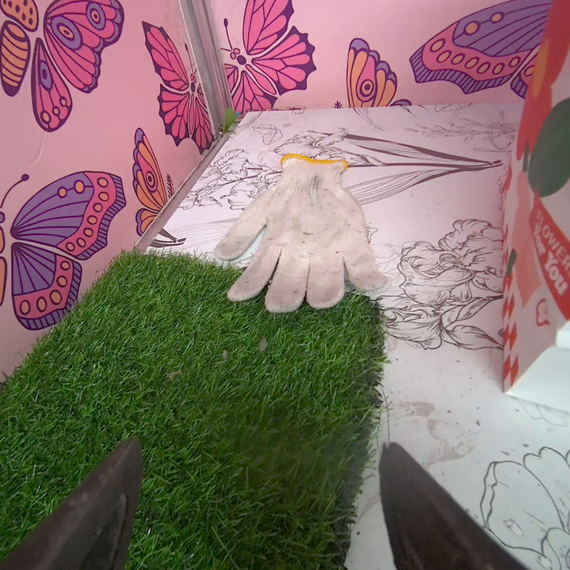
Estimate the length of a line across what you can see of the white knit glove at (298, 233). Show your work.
Real span ≈ 14.3 cm
Endpoints: (221, 260), (363, 212)
Span in pixels = √((363 − 221)² + (260 − 212)²) = 150 px
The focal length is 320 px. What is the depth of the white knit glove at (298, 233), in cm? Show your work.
Depth = focal length × real span / span in pixels = 320 × 14.3 / 150 = 30.5 cm
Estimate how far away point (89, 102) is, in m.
0.34
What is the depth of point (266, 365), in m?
0.22
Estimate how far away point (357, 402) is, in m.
0.20
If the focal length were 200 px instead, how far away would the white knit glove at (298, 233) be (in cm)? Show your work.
Depth = focal length × real span / span in pixels = 200 × 14.3 / 150 = 19.1 cm
